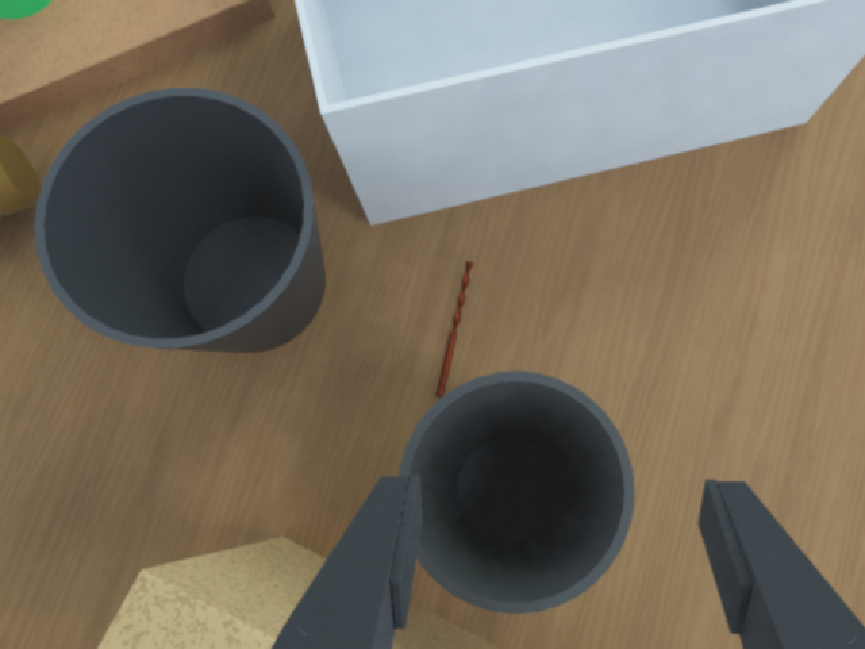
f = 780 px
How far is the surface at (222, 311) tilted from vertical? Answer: 90°
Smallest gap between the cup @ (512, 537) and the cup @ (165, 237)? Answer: 0.063m
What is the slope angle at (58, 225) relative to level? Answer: 81°
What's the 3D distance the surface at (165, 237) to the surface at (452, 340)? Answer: 0.122m
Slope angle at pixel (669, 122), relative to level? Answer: 90°
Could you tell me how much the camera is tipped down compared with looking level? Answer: 77°
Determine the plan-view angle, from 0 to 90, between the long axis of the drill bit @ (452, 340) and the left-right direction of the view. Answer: 77°
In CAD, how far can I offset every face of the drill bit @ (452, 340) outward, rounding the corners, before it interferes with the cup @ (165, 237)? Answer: 0.056m
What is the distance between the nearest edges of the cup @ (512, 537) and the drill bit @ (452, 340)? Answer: 0.022m
